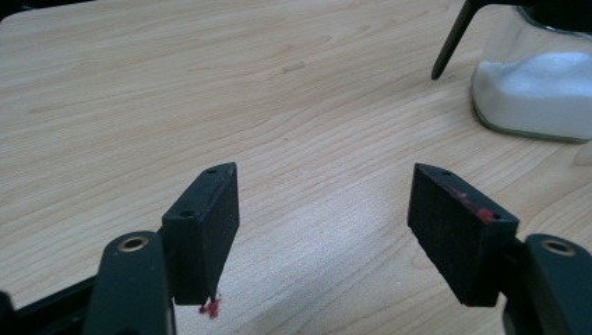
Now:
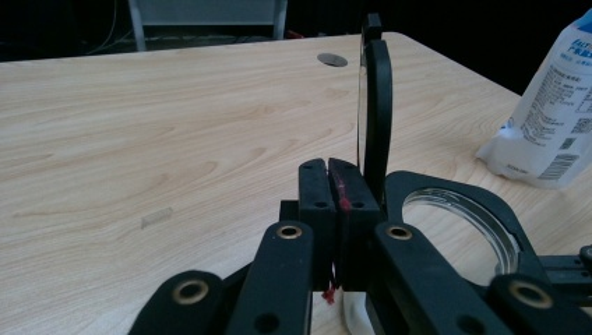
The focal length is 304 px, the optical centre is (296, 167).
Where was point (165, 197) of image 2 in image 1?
[295, 57]
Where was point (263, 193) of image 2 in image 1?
[377, 51]
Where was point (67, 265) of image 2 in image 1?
[238, 93]
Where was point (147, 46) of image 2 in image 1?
hidden
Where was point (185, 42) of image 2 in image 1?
hidden
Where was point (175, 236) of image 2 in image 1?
[312, 76]
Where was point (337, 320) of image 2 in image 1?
[470, 119]
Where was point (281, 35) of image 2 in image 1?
out of view
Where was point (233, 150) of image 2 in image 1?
[341, 28]
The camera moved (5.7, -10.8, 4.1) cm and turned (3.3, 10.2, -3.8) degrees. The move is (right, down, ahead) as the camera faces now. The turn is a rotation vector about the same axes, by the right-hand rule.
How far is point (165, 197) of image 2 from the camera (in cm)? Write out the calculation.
In image 1: (295, 57)
Lens distortion: small
Corrected for the turn = (295, 57) rotated by (-3.3, -10.2, 3.8) degrees = (248, 73)
Parallax in y = 73 - 197 = -124 px
Pixels from centre = 73 - 167 = -94 px
Depth = (focal length · move down - pixels from centre · move ahead) / parallax = (304 · (-10.8) - (-94) · 4.1) / (-124) = (-3283.2 - (-385.4)) / (-124) = -2897.8 / (-124) = 23.4 cm
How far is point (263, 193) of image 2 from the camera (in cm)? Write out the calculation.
In image 1: (377, 51)
Lens distortion: small
Corrected for the turn = (377, 51) rotated by (-3.3, -10.2, 3.8) degrees = (327, 78)
Parallax in y = 78 - 193 = -115 px
Pixels from centre = 78 - 167 = -89 px
Depth = (focal length · move down - pixels from centre · move ahead) / parallax = (304 · (-10.8) - (-89) · 4.1) / (-115) = (-3283.2 - (-364.9)) / (-115) = -2918.3 / (-115) = 25.4 cm
